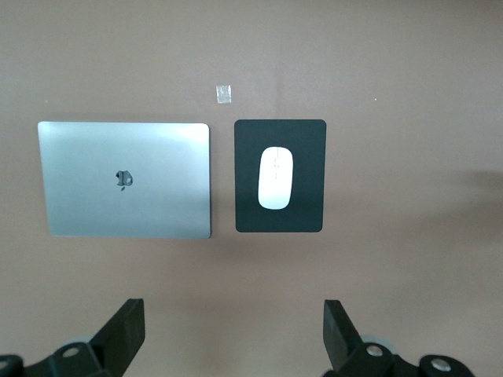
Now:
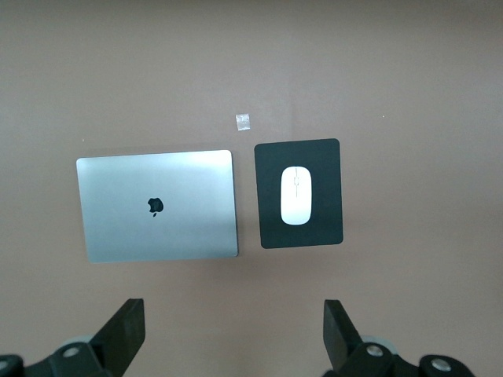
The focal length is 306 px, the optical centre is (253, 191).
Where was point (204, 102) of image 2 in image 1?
[182, 69]
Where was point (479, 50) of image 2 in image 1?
[484, 34]
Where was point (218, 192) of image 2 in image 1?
[192, 168]
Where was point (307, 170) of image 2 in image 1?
[289, 152]
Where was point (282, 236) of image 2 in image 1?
[258, 220]
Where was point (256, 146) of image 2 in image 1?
[237, 122]
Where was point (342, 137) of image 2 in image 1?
[329, 119]
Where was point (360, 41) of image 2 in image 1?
[357, 13]
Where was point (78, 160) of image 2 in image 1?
[40, 123]
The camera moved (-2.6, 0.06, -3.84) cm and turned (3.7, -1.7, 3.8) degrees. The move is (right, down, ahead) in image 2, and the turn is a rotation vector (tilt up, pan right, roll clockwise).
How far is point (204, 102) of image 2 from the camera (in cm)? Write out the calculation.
Match in image 1: (182, 69)
Lens distortion: small
With the camera's turn undone = (182, 69) rotated by (-3.7, 1.7, -3.8) degrees = (186, 97)
Shift in x = 186 - 204 = -18 px
Pixels from centre = 186 - 253 = -67 px
Depth = (focal length * move right - pixels from centre * move ahead) / shift = (306 * (-2.6) - (-67) * (-3.84)) / (-18) = (-795.6 - 257.28) / (-18) = -1052.88 / (-18) = 58.5 cm
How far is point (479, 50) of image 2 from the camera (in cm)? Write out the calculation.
Match in image 1: (484, 34)
Lens distortion: small
With the camera's turn undone = (484, 34) rotated by (-3.7, 1.7, -3.8) degrees = (481, 40)
Shift in y = 40 - 50 = -10 px
Pixels from centre = 40 - 191 = -151 px
Depth = (focal length * move down - pixels from centre * move ahead) / shift = (306 * 0.06 - (-151) * (-3.84)) / (-10) = (18.36 - 579.84) / (-10) = -561.48 / (-10) = 56.1 cm
